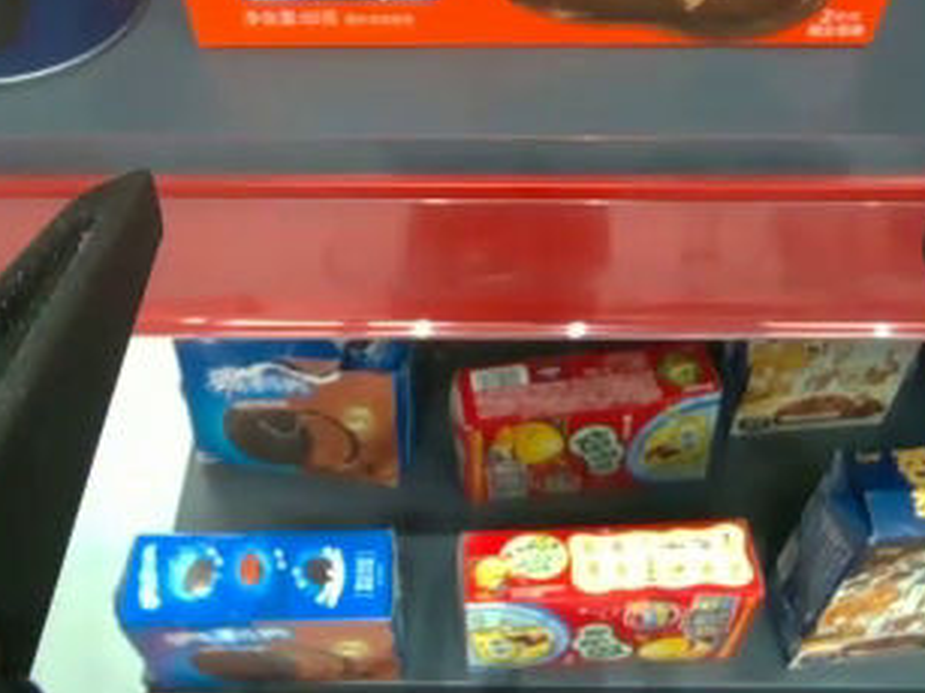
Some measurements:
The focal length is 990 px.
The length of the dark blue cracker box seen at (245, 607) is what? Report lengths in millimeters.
134 millimeters
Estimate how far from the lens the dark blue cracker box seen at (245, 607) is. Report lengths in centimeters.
48.4 centimeters
